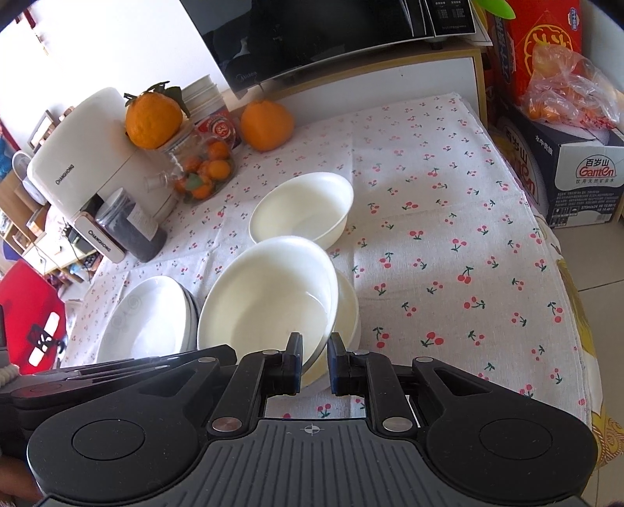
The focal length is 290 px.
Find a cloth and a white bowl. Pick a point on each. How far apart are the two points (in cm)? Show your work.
Cloth: at (443, 252), depth: about 24.9 cm
White bowl: at (311, 206), depth: about 33.7 cm
Difference across the image: about 13.5 cm
Depth difference = 33.7 - 24.9 = 8.8 cm
Distance = sqrt(difference across the image^2 + depth difference^2) = sqrt(13.5^2 + 8.8^2) = 16.1 cm
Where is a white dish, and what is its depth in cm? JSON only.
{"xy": [148, 323], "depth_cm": 31.2}
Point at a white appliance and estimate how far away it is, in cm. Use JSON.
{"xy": [87, 159], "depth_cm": 35.1}
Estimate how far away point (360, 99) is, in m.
0.479
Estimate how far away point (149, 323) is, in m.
0.311
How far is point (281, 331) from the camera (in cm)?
18.3
